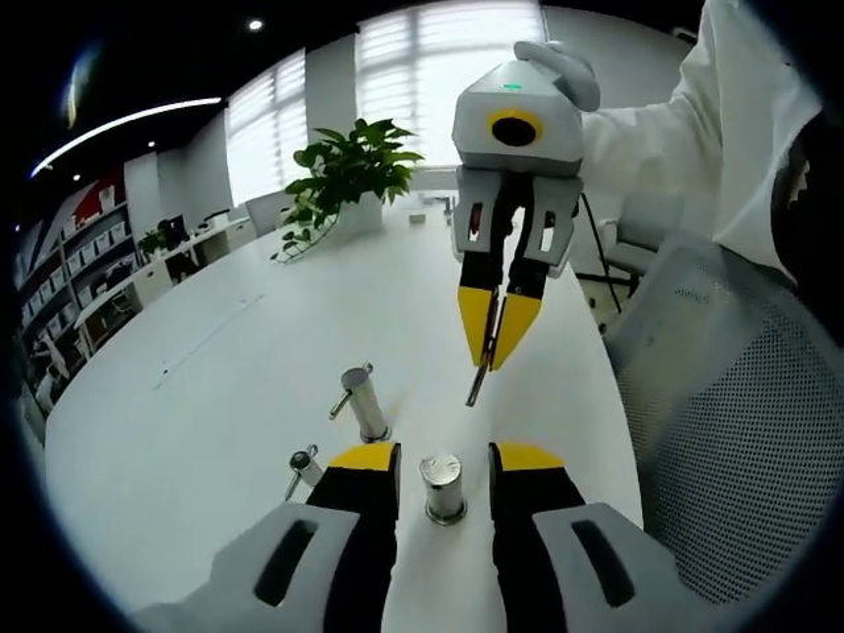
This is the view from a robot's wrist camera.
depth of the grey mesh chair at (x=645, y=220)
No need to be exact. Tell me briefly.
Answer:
Somewhere near 60 in.
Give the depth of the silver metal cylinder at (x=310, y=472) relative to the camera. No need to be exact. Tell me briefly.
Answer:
5 in.
